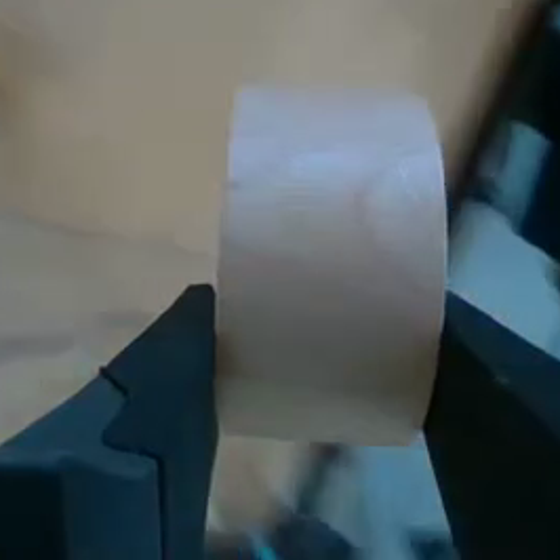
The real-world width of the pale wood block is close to 3.0 cm.
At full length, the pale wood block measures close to 5.2 cm.
